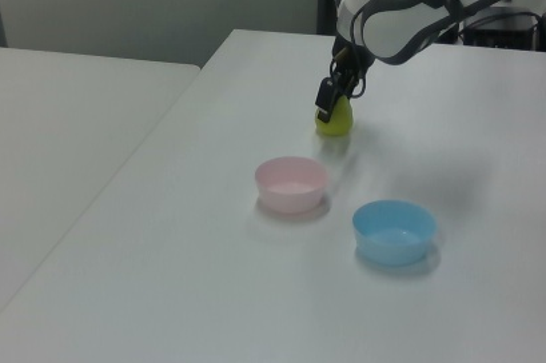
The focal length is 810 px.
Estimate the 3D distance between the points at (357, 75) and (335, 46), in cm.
8.5
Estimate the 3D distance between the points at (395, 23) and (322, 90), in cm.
25.1
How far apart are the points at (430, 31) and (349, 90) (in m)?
0.354
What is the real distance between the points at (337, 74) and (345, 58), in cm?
3.7
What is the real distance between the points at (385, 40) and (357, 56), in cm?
17.8
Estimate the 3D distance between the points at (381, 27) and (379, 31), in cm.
0.6
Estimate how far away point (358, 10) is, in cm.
126.8
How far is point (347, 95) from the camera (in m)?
1.481
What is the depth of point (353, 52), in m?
1.330
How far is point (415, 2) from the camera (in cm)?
111.1
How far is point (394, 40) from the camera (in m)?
1.150
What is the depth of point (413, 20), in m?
1.123
